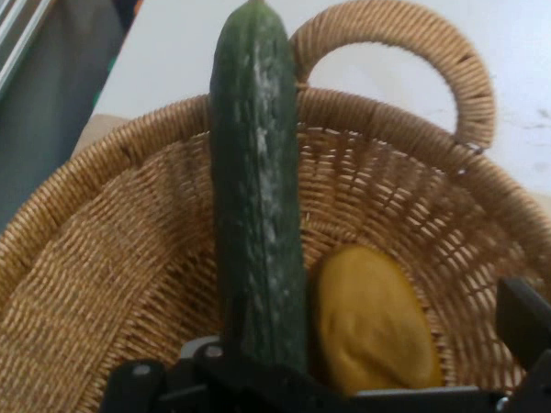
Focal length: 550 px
range delta the spot at pixel (150, 7) minus the cucumber located at (258, 201): 7 in.
measured depth of the basket located at (95, 294): 11 in.
depth reading for the spot at pixel (275, 13): 10 in.
depth of the spot at pixel (409, 249): 12 in.
true distance the basket located at (95, 294) to the spot at pixel (275, 13): 7 in.
camera range to the spot at pixel (439, 69): 10 in.
